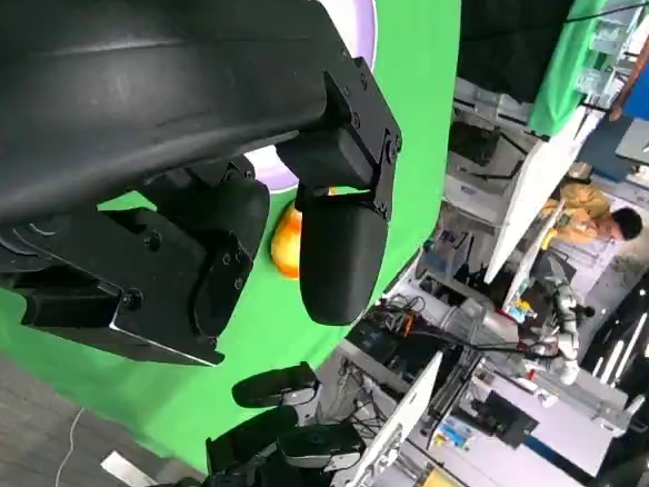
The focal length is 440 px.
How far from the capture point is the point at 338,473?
294 mm

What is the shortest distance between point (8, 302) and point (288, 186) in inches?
8.97

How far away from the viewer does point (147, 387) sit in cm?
41.2

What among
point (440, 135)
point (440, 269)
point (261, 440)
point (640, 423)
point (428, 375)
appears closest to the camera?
point (261, 440)

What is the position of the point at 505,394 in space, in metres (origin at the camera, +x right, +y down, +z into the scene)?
(1.269, 1.063, 3.043)

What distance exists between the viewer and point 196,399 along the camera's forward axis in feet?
1.574

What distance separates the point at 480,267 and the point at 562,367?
1.085m

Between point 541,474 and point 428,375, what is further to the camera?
point 541,474

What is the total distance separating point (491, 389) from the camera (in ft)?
9.946

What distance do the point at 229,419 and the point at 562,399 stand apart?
100.92 inches

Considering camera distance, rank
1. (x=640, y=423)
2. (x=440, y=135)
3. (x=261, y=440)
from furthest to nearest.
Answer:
(x=640, y=423), (x=440, y=135), (x=261, y=440)

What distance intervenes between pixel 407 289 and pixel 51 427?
2.075 meters

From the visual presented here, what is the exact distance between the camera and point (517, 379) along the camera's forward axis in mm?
2720

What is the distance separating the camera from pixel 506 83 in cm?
95.3

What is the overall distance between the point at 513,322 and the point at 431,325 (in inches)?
19.18

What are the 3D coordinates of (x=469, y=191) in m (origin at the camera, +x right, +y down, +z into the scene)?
(0.460, -0.165, 1.378)

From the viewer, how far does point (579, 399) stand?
8.004 feet

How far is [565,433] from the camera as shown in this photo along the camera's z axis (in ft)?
10.975

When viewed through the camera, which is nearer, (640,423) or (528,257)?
(528,257)

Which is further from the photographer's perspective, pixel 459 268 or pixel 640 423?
pixel 640 423

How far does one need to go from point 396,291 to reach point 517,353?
31.80 inches

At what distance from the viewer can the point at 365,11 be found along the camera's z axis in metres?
0.372

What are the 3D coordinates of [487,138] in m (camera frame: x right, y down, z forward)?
(0.900, -0.584, 2.389)
